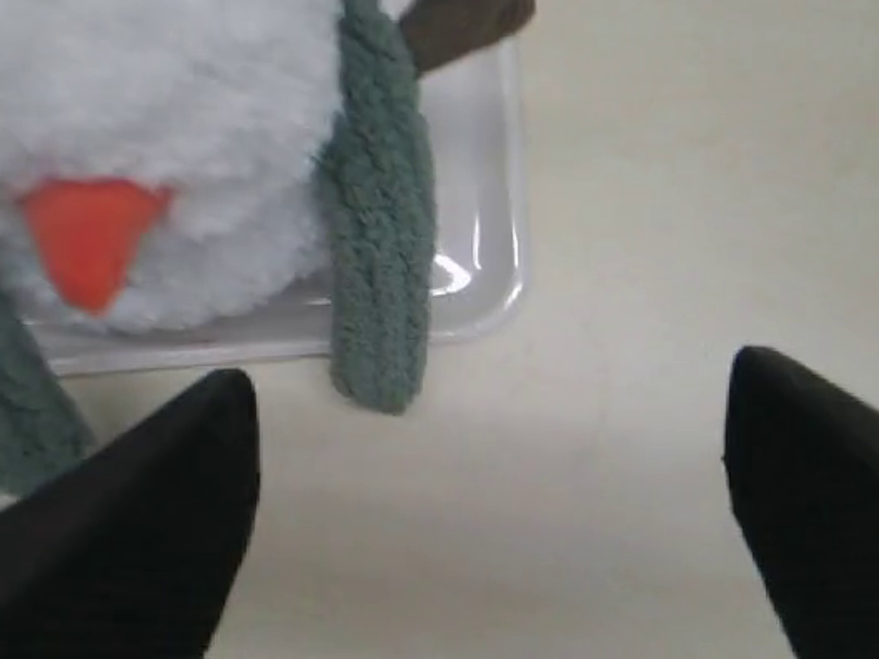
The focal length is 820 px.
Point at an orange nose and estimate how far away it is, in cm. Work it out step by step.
Position in the image: (87, 227)
Edges: (24, 196), (134, 256)
Size in pixels = √((134 - 24)² + (256 - 196)²) = 125 px
Actual size ≈ 2.5 cm
Depth = focal length · actual size / size in pixels = 820 · 2.5 / 125 = 16.4 cm
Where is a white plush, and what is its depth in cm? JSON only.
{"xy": [132, 14], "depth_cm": 15.8}
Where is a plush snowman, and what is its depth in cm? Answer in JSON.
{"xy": [177, 130], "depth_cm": 16.9}
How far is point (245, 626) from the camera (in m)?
0.297
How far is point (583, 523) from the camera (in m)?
0.323
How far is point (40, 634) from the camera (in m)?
0.063
